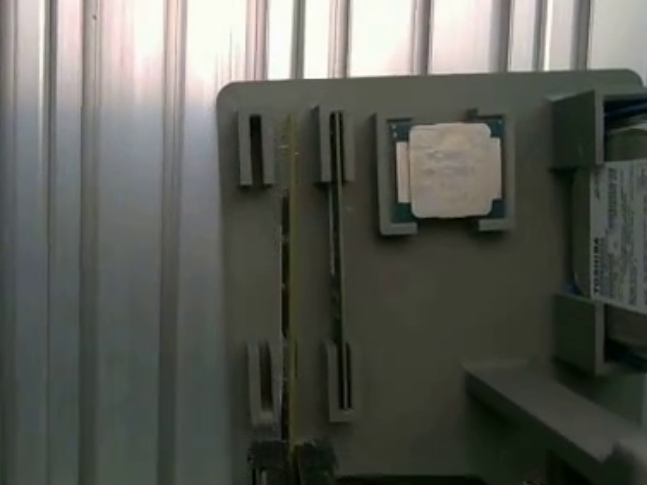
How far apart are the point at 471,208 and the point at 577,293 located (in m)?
0.07

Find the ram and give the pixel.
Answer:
(290, 261)

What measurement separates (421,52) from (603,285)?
5.41 inches

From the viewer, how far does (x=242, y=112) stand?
0.30m

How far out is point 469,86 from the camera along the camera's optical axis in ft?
1.10

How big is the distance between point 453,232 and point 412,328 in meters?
0.05

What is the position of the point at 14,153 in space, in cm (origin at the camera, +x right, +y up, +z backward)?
(-14.9, 4.3, -31.1)

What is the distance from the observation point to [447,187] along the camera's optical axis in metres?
0.32

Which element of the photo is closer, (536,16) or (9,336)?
(9,336)

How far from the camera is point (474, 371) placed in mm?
338

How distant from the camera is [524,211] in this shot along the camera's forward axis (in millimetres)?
341

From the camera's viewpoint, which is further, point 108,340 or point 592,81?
point 592,81

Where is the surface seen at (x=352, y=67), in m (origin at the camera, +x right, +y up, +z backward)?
(0.013, 0.085, -0.333)

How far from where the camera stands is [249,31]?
12.83 inches

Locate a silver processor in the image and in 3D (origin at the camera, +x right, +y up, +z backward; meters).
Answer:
(448,172), at (0.057, 0.032, -0.321)

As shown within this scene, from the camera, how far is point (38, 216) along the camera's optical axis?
1.031 feet

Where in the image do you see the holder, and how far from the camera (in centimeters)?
[417,347], 33.7 centimeters

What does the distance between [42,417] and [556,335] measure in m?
0.26

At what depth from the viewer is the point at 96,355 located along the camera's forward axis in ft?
1.06
